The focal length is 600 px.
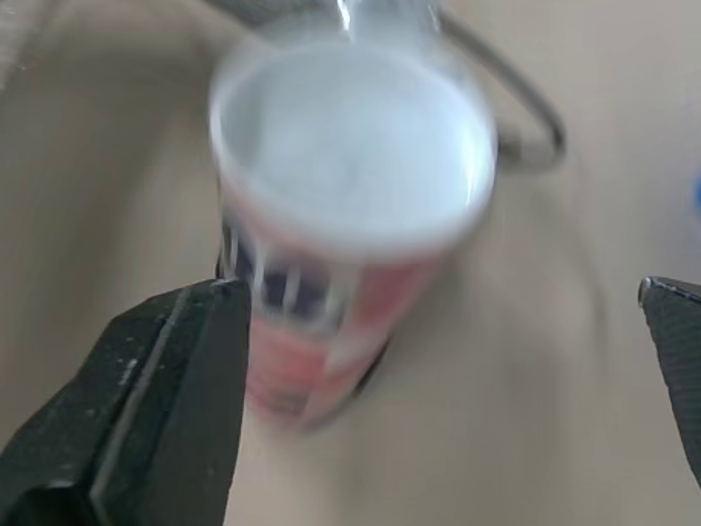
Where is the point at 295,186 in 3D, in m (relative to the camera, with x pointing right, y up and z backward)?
(-0.013, 0.018, -0.139)

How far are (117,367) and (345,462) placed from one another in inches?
7.56

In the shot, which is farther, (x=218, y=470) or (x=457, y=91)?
(x=457, y=91)

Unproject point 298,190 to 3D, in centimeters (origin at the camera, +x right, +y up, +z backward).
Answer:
(-1.2, 1.7, -13.8)

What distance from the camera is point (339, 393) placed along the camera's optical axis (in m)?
0.23

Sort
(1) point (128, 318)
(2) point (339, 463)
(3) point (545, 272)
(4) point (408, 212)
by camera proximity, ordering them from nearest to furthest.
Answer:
(1) point (128, 318), (4) point (408, 212), (2) point (339, 463), (3) point (545, 272)

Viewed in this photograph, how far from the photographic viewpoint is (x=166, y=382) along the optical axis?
0.218 ft

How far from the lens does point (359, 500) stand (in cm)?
23.9

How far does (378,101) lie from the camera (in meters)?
0.15

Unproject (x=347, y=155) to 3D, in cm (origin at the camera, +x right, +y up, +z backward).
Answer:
(-0.1, 2.6, -14.5)

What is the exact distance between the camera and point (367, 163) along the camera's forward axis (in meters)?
0.14

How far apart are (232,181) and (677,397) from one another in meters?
0.10

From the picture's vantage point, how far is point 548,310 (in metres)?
0.30

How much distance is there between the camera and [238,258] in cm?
15.8

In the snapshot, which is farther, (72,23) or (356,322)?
(72,23)

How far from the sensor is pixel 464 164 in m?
0.15

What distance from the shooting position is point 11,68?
30.8 centimetres

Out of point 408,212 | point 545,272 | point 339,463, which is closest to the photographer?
point 408,212

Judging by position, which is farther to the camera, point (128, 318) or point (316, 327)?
point (316, 327)

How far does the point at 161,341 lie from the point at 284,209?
0.06 m

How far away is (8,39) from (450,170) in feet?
0.92

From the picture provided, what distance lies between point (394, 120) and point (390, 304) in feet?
0.16

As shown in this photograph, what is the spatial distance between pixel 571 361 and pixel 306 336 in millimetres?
170
